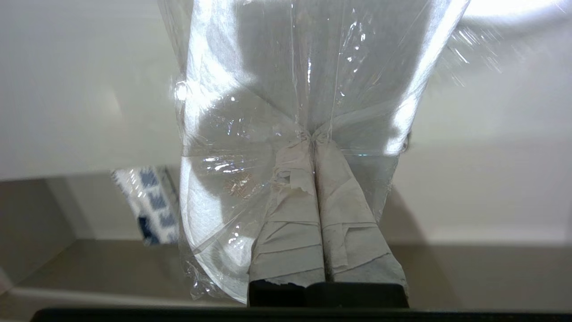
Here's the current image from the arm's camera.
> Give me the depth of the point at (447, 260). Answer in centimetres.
42.1 centimetres
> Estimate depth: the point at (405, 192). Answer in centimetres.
41.3 centimetres
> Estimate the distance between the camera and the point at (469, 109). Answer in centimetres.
34.3 centimetres
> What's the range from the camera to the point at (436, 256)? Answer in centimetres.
42.8 centimetres
